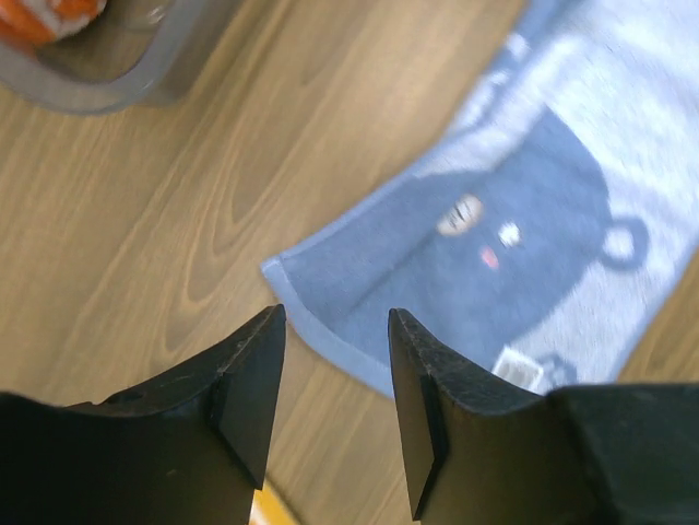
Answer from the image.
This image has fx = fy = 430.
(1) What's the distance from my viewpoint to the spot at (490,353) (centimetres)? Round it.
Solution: 27
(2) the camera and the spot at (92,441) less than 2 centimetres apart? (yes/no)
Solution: No
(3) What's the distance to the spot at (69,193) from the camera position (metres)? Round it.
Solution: 0.27
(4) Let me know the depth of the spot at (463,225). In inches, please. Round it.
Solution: 11
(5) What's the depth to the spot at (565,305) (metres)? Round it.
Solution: 0.27
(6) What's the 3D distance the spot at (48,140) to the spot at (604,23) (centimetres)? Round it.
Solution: 35
